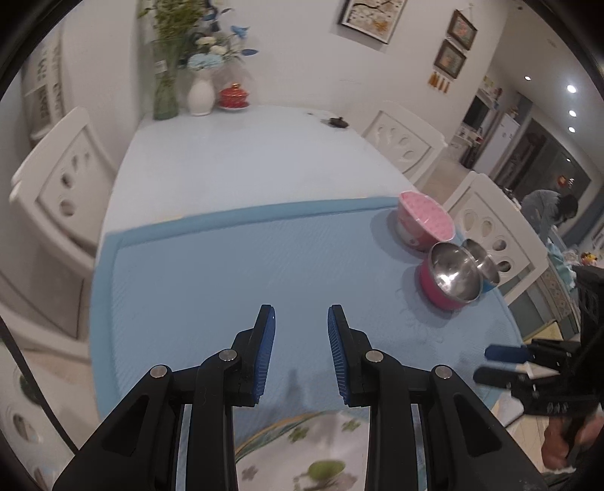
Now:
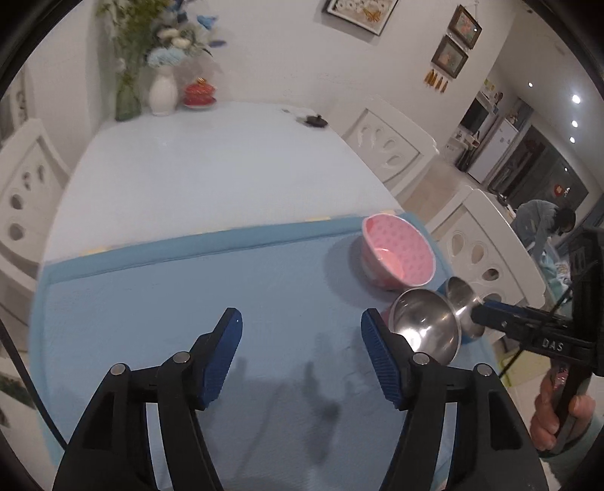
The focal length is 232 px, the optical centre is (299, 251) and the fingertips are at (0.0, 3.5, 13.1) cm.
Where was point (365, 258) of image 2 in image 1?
[402, 223]
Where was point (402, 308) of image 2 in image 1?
[436, 257]
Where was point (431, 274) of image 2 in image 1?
[453, 234]
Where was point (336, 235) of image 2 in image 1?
[374, 209]
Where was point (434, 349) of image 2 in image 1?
[463, 289]
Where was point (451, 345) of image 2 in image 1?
[475, 288]
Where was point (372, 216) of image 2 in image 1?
[403, 192]
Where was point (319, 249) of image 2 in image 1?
[362, 219]
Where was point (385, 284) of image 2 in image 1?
[419, 243]
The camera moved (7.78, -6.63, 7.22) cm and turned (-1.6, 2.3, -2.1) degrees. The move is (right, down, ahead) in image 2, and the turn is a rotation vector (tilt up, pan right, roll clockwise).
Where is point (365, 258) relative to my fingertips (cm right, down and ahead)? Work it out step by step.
Match in image 1: (402, 223)
Lens distortion: too large to triangulate
Depth by eye ≈ 31.9 cm
Right of the camera ≈ 9.3 cm
Down from the camera ≈ 0.9 cm
Offset = (right, down, depth) − fingertips = (9.3, 0.9, 31.9) − (0.0, 3.5, 13.1) = (9.3, -2.6, 18.8) cm
Between the fingers? no
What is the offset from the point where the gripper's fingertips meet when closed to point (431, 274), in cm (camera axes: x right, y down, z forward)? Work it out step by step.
Match in image 1: (453, 234)
Lens distortion: too large to triangulate
Depth by eye ≈ 30.4 cm
Right of the camera ≈ 19.6 cm
Down from the camera ≈ 3.4 cm
Offset = (right, down, depth) − fingertips = (19.6, 3.4, 30.4) − (0.0, 3.5, 13.1) = (19.6, -0.1, 17.3) cm
Between the fingers? no
